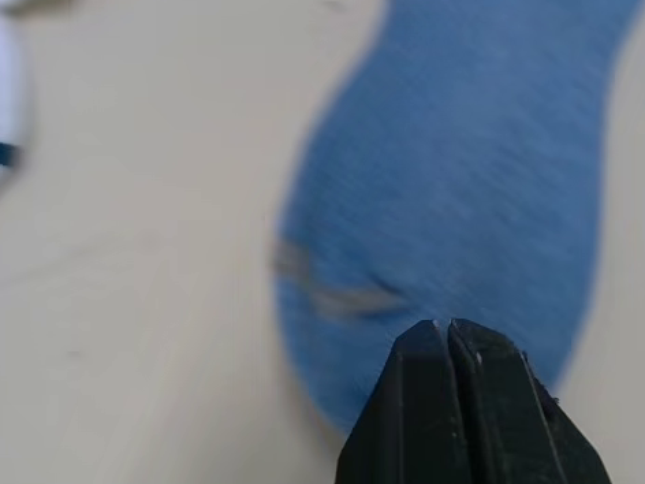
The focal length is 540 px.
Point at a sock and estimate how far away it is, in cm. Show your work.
Pixel: (443, 203)
Edges: (303, 161), (598, 213)
Span in pixels = sqrt((598 - 303)**2 + (213 - 161)**2) = 300 px
Actual span ~ 7.6 cm
Depth = focal length * actual span / span in pixels = 540 * 7.6 / 300 = 13.7 cm
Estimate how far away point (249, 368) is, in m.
0.112
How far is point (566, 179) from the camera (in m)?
0.136
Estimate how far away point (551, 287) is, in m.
0.120
